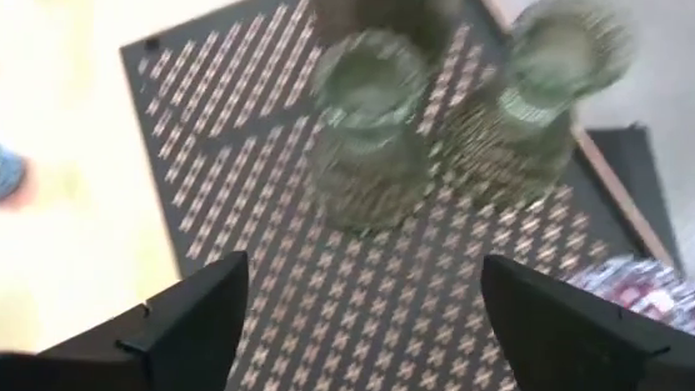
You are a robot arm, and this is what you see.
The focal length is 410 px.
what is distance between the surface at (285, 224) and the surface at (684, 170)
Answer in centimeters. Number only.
136.2
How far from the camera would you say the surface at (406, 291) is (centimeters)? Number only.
20.4
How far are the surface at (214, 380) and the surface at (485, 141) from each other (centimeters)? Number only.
14.9
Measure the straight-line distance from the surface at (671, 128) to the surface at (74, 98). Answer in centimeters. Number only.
146.2
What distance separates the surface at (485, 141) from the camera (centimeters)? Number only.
18.4
